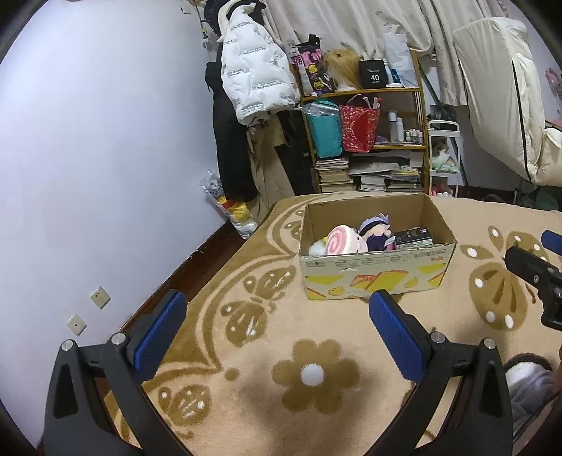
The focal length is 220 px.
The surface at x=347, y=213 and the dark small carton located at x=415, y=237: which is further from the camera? The surface at x=347, y=213, by depth.
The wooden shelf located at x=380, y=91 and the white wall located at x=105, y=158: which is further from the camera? The wooden shelf, by depth.
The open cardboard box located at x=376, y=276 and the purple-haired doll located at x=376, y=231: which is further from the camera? The purple-haired doll, by depth.
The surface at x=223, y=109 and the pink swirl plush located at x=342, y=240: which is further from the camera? The surface at x=223, y=109, by depth.
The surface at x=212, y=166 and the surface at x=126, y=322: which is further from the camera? The surface at x=212, y=166, by depth.
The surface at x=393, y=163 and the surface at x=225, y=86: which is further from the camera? The surface at x=393, y=163, by depth.
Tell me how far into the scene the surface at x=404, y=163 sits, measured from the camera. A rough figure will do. 1105 millimeters, roughly.
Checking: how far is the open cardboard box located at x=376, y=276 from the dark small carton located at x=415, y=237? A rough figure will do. Approximately 92 millimeters.
